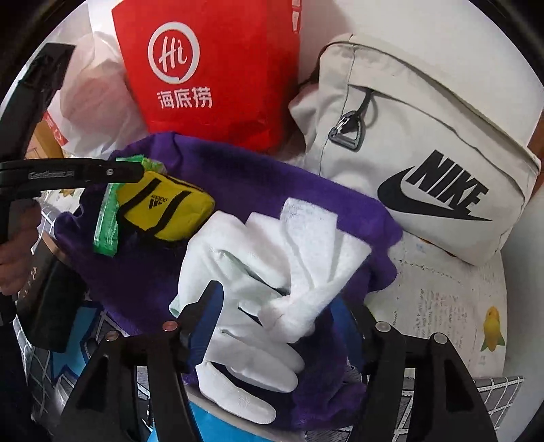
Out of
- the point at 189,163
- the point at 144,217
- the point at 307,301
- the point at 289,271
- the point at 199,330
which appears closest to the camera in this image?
the point at 199,330

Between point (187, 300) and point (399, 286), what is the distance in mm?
186

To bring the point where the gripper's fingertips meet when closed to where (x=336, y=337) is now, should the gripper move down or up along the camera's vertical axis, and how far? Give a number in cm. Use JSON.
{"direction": "down", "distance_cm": 3.4}

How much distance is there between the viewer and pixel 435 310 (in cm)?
15.9

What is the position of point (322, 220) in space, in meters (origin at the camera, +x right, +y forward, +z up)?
(0.023, 0.106, 0.005)

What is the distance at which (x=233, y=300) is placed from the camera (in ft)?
0.45

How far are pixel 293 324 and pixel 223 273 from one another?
0.191 ft

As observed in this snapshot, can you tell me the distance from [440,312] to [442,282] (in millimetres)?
36

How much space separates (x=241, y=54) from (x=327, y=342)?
25.3cm

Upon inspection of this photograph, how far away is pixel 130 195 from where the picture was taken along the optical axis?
17.8 cm

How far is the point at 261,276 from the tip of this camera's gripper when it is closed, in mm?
16

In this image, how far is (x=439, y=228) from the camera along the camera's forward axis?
0.17 meters

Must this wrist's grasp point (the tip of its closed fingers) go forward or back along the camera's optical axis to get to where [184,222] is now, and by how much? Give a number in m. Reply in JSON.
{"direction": "forward", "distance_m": 0.043}

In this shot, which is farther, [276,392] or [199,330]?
[276,392]

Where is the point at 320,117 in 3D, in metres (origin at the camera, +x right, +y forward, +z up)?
(0.046, 0.193, 0.120)

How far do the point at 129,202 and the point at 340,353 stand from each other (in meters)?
0.23

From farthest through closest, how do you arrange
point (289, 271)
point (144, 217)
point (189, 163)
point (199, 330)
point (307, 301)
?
point (189, 163) → point (144, 217) → point (289, 271) → point (307, 301) → point (199, 330)

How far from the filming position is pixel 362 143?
168 mm

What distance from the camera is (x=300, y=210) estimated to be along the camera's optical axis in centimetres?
11.0

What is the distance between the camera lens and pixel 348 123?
0.17m

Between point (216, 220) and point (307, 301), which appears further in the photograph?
point (216, 220)

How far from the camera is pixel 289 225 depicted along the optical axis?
112mm

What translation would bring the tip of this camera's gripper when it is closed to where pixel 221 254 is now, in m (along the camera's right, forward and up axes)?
(-0.038, 0.007, 0.021)

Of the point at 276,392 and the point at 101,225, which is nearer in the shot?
the point at 276,392

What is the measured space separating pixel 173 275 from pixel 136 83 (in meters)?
0.28

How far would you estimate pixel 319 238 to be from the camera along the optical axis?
106 millimetres

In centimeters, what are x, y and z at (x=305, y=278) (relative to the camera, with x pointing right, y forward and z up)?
(1.5, 10.7, -2.5)
